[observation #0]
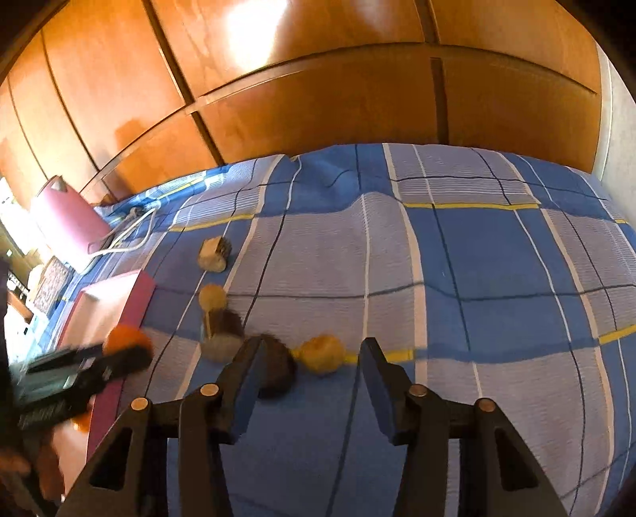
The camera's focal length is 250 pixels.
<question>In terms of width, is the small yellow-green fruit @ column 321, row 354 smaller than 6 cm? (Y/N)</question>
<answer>Y</answer>
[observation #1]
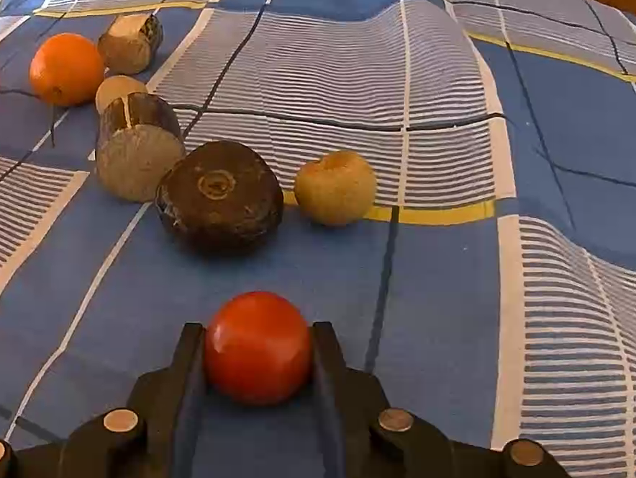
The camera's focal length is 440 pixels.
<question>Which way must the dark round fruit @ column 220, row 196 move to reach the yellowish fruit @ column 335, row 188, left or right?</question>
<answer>Right</answer>
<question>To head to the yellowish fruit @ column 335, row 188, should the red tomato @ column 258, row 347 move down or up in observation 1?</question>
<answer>Up</answer>
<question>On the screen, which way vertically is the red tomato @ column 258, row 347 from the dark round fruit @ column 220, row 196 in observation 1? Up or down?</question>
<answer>Down</answer>
